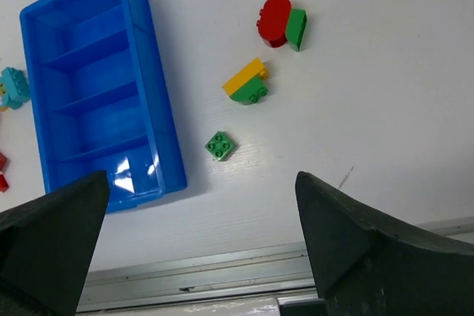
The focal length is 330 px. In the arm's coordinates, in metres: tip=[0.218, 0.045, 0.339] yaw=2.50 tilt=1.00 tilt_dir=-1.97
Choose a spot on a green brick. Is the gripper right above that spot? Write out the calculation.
Green brick: at (249, 94)
Spot straight below the gripper: (294, 171)
Offset right in the image: about -0.053 m
Offset up in the image: about 0.105 m
Image right, in the arm's axes = (cos(yaw), sin(yaw)) = (cos(2.50), sin(2.50)) = (-0.801, 0.598)
Image up, in the arm's axes = (-sin(yaw), cos(yaw)) = (-0.598, -0.801)
Move = offset right * image right + offset up * image up = -0.053 * (-0.801, 0.598) + 0.105 * (-0.598, -0.801) = (-0.020, -0.116) m
New position = tip + move = (0.218, 0.045) + (-0.020, -0.116) = (0.198, -0.071) m
Length of the move = sqrt((-0.020)^2 + (-0.116)^2) = 0.118 m
Lined up (within 0.02 m)? 0.118 >= 0.02, so no
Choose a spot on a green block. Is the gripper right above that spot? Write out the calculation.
Green block: at (219, 146)
Spot straight below the gripper: (294, 171)
Offset right in the image: about -0.103 m
Offset up in the image: about 0.036 m
Image right, in the arm's axes = (cos(yaw), sin(yaw)) = (cos(2.50), sin(2.50)) = (-0.801, 0.598)
Image up, in the arm's axes = (-sin(yaw), cos(yaw)) = (-0.598, -0.801)
Move = offset right * image right + offset up * image up = -0.103 * (-0.801, 0.598) + 0.036 * (-0.598, -0.801) = (0.061, -0.090) m
New position = tip + move = (0.218, 0.045) + (0.061, -0.090) = (0.279, -0.045) m
Length of the move = sqrt(0.061^2 + (-0.090)^2) = 0.109 m
Lined up (within 0.02 m)? 0.109 >= 0.02, so no
